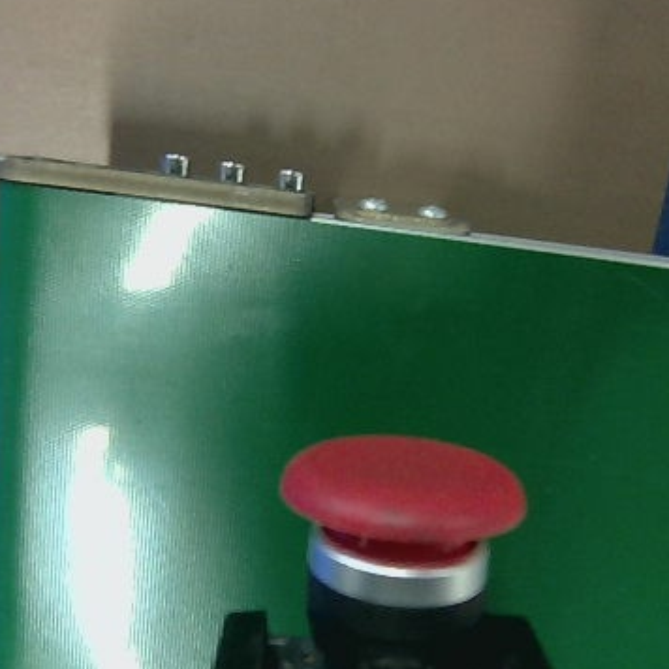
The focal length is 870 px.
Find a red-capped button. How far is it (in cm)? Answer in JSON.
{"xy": [401, 489], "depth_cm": 14.0}
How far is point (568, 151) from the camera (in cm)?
27.2
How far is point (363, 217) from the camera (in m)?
0.213
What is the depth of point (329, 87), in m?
0.271
